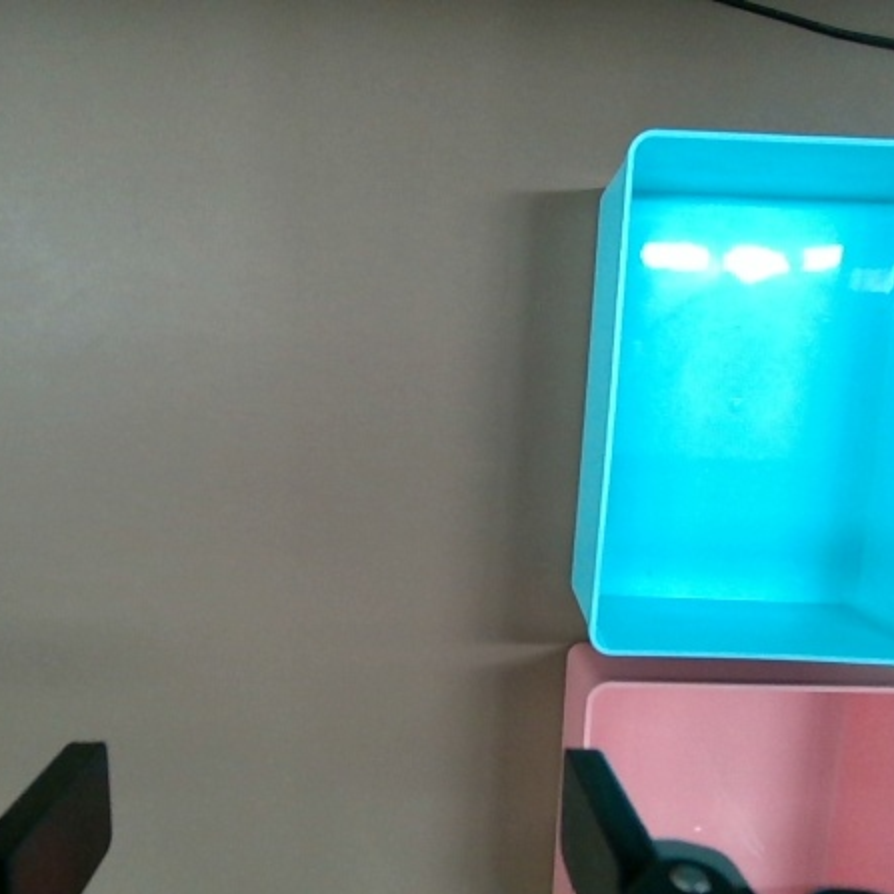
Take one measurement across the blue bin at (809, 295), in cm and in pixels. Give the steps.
True span ≈ 32.4 cm
Opposite edges: (780, 658), (818, 138)
Apparent span = √((818 − 780)² + (658 − 138)²) = 521 px
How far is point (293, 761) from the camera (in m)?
0.607
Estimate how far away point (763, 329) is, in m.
0.563
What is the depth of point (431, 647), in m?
0.595
